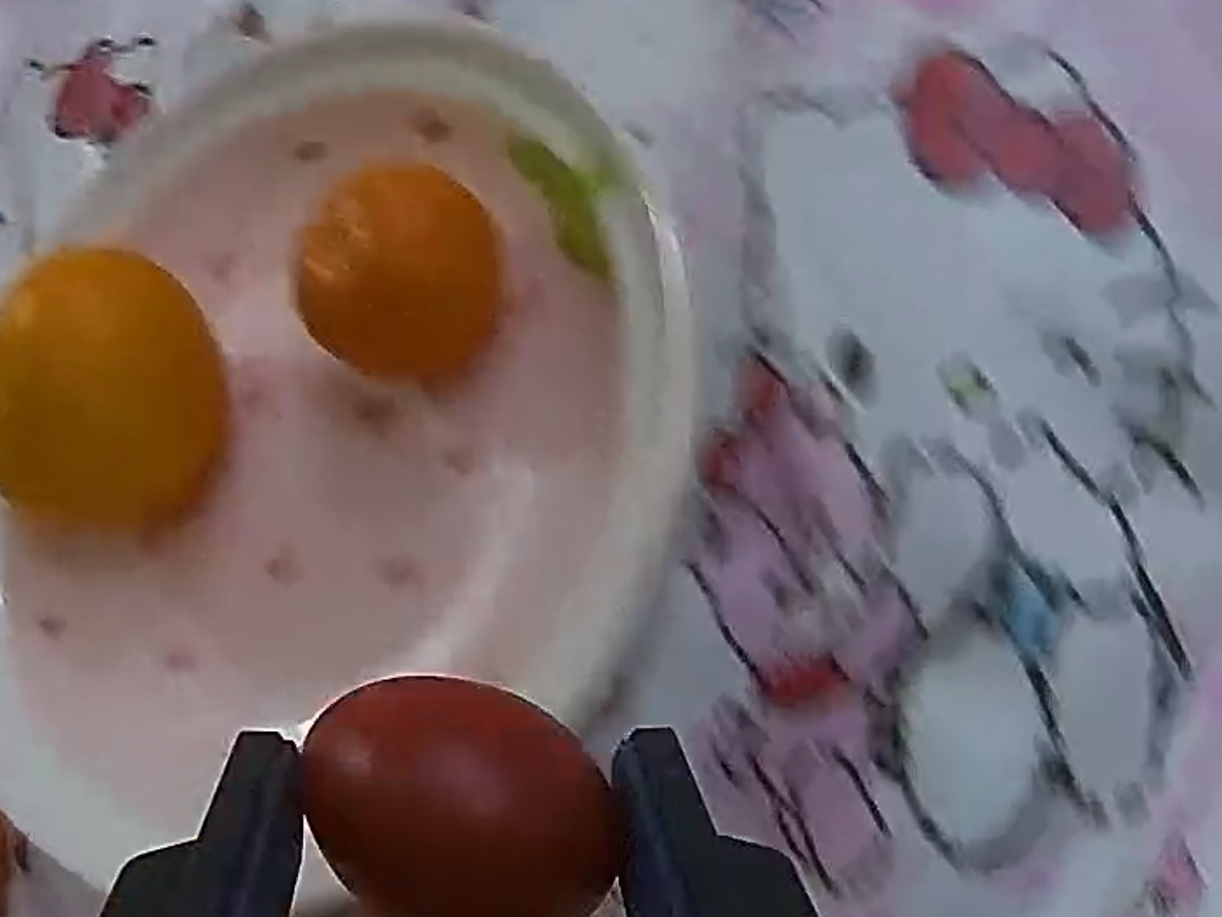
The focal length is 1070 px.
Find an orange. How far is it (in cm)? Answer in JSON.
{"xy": [99, 390], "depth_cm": 21.3}
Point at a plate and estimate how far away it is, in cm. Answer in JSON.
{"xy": [484, 531], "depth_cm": 20.7}
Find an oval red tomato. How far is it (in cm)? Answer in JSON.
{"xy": [456, 805], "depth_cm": 11.1}
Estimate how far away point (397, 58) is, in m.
0.228
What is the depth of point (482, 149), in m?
0.221
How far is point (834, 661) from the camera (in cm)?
15.7
